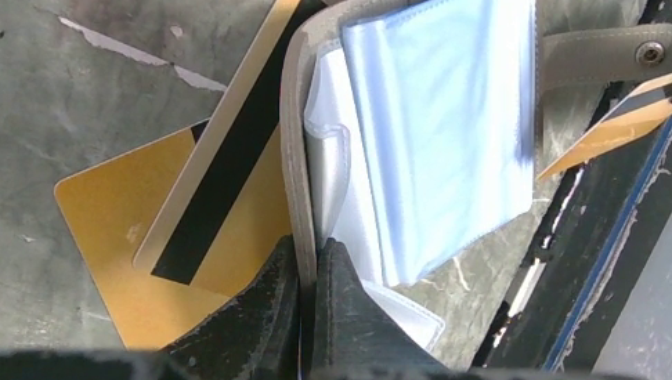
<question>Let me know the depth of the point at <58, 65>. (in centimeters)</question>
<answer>Roughly 12.8 cm</answer>
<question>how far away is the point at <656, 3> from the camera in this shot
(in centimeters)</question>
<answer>Roughly 26.6 cm</answer>
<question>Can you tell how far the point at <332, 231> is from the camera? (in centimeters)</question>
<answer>Roughly 16.3 cm</answer>
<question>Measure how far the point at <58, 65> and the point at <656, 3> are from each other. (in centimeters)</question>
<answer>Roughly 25.4 cm</answer>
